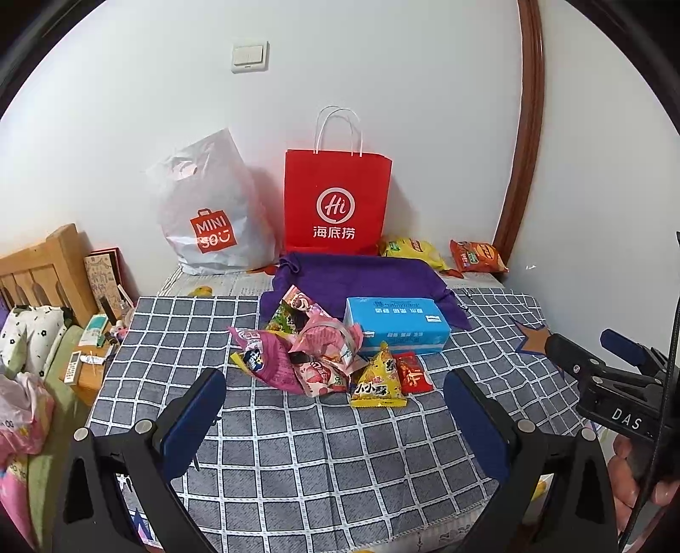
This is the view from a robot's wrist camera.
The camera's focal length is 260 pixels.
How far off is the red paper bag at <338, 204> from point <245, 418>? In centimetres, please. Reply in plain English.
Roughly 46.2 cm in a straight line.
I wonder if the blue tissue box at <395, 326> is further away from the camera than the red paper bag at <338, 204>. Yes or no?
No
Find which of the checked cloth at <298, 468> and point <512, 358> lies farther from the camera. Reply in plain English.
It would be point <512, 358>.
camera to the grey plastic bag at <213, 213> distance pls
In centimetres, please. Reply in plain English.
Roughly 48.1 cm from the viewpoint.
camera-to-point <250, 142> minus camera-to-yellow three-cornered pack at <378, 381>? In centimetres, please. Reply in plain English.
Depth difference is 23.5 cm.
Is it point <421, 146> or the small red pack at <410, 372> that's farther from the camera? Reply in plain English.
Farther: point <421, 146>
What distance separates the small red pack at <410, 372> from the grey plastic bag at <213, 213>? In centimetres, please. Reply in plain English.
Close to 47.3 cm.
